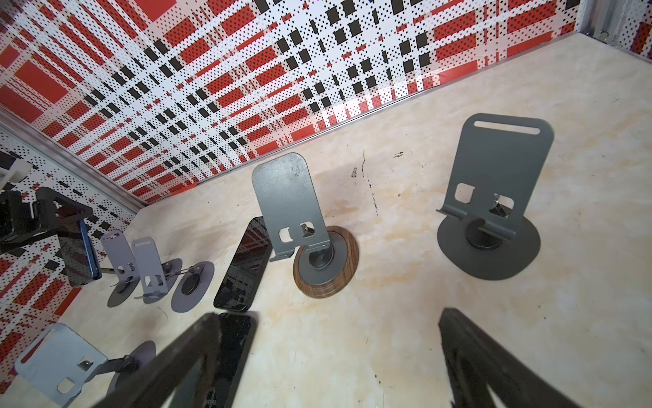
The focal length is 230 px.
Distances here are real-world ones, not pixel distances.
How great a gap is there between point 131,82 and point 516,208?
28.48 inches

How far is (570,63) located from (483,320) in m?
0.37

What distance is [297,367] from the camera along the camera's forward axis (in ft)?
0.78

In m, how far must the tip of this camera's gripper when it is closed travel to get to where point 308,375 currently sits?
0.18

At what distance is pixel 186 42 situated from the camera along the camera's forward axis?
1.487 ft

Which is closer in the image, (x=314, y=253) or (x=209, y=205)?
(x=314, y=253)

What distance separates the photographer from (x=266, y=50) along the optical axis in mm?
462

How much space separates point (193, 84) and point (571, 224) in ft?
2.19

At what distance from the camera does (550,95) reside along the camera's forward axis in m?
0.31

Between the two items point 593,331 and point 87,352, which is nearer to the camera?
point 593,331

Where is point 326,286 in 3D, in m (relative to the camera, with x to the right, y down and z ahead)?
(-0.004, 0.096, 0.270)

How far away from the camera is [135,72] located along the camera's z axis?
1.630ft

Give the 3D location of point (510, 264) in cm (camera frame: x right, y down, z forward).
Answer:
(16.6, 5.7, 21.0)

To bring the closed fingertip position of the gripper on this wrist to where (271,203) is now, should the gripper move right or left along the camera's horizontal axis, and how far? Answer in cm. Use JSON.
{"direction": "left", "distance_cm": 6.4}

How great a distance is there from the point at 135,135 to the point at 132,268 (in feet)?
1.29

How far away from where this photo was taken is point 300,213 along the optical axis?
24.6cm

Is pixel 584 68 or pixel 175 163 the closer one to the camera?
pixel 584 68

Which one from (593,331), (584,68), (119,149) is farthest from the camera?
(119,149)

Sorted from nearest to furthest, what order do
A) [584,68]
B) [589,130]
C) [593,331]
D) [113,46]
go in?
[593,331], [589,130], [584,68], [113,46]

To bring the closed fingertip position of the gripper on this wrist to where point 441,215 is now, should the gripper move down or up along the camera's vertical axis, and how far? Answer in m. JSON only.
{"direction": "up", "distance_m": 0.033}

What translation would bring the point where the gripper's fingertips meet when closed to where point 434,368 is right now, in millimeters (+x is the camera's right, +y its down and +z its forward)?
(87, 82, 95)

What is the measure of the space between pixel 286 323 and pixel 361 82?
0.46 meters

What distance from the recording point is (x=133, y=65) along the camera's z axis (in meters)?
0.48

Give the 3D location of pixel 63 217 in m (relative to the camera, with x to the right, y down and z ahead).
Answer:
(-0.462, 0.031, 0.393)

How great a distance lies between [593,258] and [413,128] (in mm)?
268

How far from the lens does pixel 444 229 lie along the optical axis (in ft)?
0.84

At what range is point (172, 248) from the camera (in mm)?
496
